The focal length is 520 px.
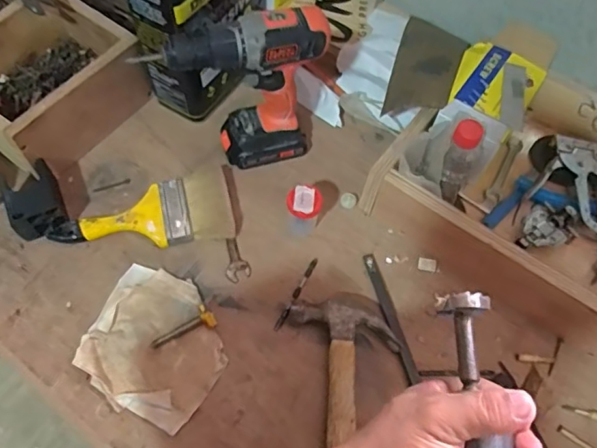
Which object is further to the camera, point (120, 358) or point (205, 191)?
point (205, 191)

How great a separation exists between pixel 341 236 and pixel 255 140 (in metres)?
0.176

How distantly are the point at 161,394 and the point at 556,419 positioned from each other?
0.451 meters

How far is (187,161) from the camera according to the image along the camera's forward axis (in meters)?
0.745

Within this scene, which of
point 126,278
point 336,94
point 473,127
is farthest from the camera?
point 336,94

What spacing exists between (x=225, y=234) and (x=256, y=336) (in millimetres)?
142

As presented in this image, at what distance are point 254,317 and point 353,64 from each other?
393 mm

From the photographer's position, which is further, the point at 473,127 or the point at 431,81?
the point at 431,81

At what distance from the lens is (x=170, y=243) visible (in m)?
0.671

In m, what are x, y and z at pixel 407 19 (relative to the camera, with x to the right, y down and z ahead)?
(0.168, -0.314, 0.800)

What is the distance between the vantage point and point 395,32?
0.782 meters

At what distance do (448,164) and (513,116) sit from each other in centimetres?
12.4

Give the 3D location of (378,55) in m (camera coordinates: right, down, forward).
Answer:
(0.116, -0.246, 0.757)

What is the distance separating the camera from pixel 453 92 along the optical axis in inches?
26.05

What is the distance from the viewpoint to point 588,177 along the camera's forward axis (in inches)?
28.29

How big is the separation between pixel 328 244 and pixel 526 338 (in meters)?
0.271

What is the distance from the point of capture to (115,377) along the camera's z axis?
1.939 feet

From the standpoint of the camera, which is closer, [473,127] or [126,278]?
[473,127]

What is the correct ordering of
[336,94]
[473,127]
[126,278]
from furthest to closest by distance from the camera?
[336,94] → [126,278] → [473,127]

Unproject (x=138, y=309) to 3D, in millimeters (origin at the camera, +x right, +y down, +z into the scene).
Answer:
(-192, 103, 627)

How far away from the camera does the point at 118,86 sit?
0.709 m

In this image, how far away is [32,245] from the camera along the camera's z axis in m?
0.677

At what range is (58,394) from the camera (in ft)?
1.939
